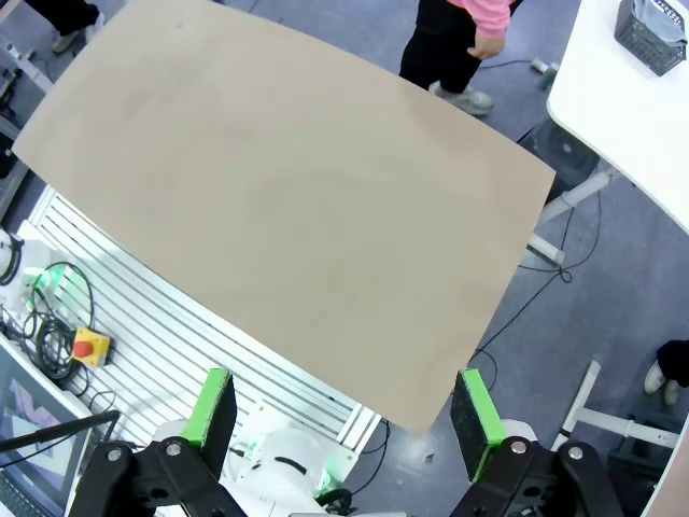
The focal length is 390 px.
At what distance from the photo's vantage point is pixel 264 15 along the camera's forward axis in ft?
5.94

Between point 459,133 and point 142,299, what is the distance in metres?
0.78

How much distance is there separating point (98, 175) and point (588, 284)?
1908 millimetres

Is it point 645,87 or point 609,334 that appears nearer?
point 645,87

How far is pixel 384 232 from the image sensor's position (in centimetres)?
69.6

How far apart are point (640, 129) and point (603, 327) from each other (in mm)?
1118

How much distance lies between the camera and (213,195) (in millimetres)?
702

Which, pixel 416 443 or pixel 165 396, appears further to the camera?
pixel 416 443

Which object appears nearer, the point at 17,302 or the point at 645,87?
the point at 17,302

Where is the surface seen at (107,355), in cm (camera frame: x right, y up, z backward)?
(-56.2, -21.0, -78.1)

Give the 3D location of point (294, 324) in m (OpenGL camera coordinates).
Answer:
(-0.090, -0.101, -0.667)

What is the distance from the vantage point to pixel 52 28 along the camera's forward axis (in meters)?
1.83

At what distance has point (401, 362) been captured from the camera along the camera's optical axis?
66.0 cm

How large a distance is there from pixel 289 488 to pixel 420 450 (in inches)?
47.15

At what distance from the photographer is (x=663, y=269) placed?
5.262 feet

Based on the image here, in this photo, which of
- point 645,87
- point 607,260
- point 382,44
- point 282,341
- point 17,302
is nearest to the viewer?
point 282,341

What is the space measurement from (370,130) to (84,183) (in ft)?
2.05

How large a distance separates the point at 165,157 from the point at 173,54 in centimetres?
28.4

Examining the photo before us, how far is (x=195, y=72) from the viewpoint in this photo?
29.54 inches

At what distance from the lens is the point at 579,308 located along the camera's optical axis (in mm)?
1568

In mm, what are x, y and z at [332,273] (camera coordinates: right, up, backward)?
(-25, -11, -683)

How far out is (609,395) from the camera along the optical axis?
150.1 cm

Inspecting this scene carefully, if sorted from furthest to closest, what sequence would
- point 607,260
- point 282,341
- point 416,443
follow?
point 607,260 → point 416,443 → point 282,341
